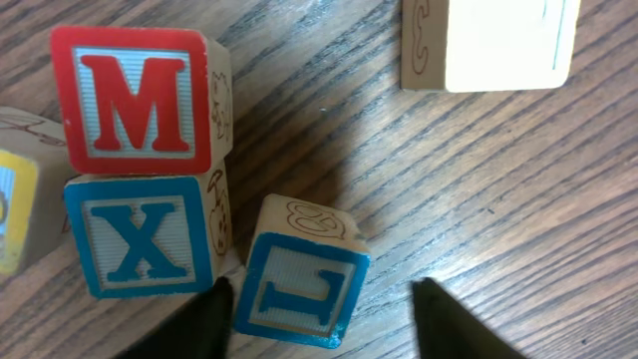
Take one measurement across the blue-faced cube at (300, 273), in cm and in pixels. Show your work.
Physical size ≈ 2.8 cm
Opposite edges: (249, 261), (360, 288)
Size in the image = √((360 − 249)² + (288 − 261)²) = 114 px
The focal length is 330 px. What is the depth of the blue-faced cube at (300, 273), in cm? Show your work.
Distance from the camera = focal length × physical size / size in the image = 330 × 2.8 / 114 = 8.1 cm
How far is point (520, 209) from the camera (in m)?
0.116
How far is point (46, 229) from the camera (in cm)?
7.8
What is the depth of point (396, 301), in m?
0.122
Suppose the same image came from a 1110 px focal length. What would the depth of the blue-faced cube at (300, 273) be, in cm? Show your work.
Distance from the camera = focal length × physical size / size in the image = 1110 × 2.8 / 114 = 27.3 cm
